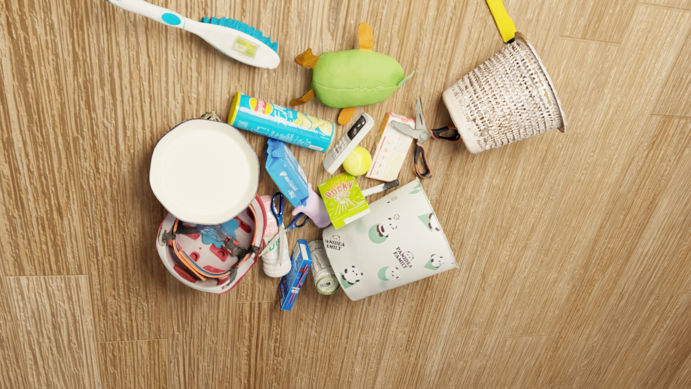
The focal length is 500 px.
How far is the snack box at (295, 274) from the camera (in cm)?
120.4
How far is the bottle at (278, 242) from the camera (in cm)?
114.9
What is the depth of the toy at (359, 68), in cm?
98.8
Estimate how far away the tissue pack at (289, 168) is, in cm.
105.6
